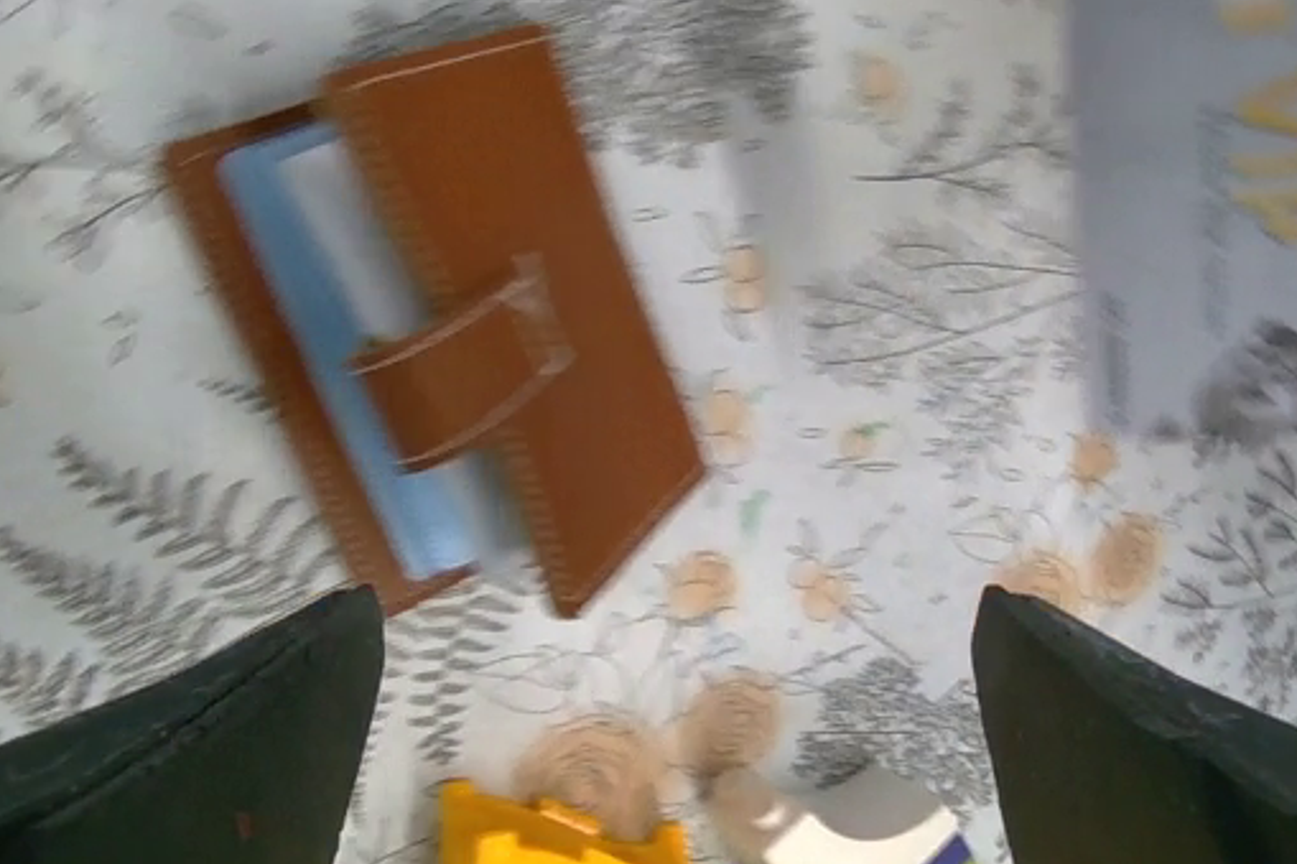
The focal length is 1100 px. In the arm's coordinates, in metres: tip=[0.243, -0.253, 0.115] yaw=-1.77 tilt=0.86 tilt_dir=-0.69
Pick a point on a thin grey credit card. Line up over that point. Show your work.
Thin grey credit card: pixel (1260, 21)
Going straight down, the gripper lands at: (529, 543)
Gap right in the image ~ 0.084 m
Gap up in the image ~ 0.084 m
Image right, in the arm's axes = (cos(yaw), sin(yaw)) = (cos(-1.77), sin(-1.77)) = (-0.198, -0.980)
Image up, in the arm's axes = (-sin(yaw), cos(yaw)) = (0.980, -0.198)
Move = gap right * image right + gap up * image up = 0.084 * (-0.198, -0.980) + 0.084 * (0.980, -0.198) = (0.066, -0.099) m
New position = tip + move = (0.243, -0.253) + (0.066, -0.099) = (0.309, -0.352) m
Distance to move = sqrt(0.066**2 + (-0.099)**2) = 0.119 m
Lined up before moving (within 0.02 m)? 0.119 >= 0.02, so no
